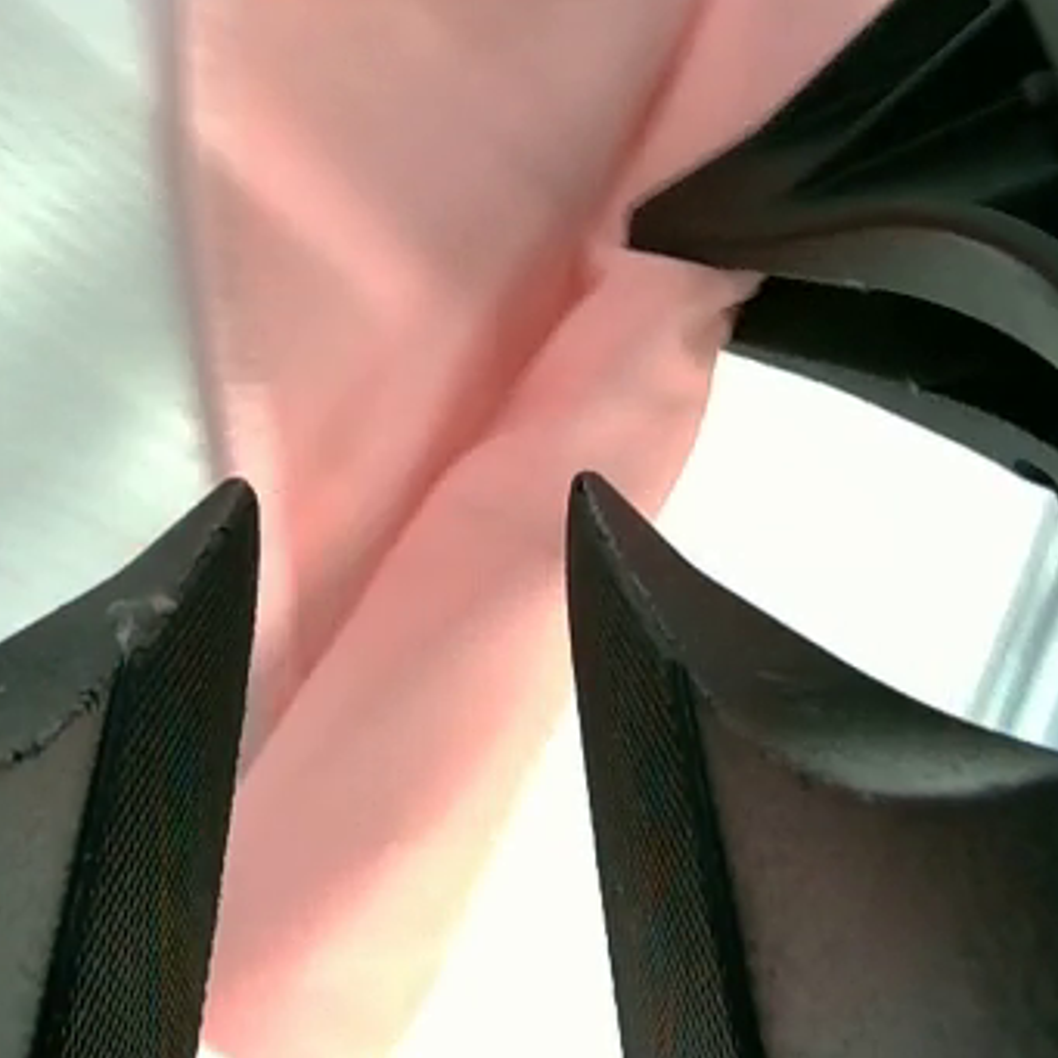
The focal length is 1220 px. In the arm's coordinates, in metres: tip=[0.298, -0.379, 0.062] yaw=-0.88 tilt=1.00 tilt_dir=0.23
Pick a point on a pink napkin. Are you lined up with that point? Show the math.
Pink napkin: at (429, 119)
Where the gripper would land, going straight down: (215, 460)
Gap right in the image ≈ 0.040 m
Gap up in the image ≈ 0.056 m
Image right, in the arm's axes = (cos(yaw), sin(yaw)) = (cos(-0.88), sin(-0.88)) = (0.637, -0.771)
Image up, in the arm's axes = (-sin(yaw), cos(yaw)) = (0.771, 0.637)
Move = gap right × image right + gap up × image up = 0.040 × (0.637, -0.771) + 0.056 × (0.771, 0.637) = (0.069, 0.005) m
New position = tip + move = (0.298, -0.379) + (0.069, 0.005) = (0.367, -0.374) m
Distance to move = √(0.069² + 0.005²) = 0.069 m
Lined up (within 0.02 m)? 0.069 ≥ 0.02, so no
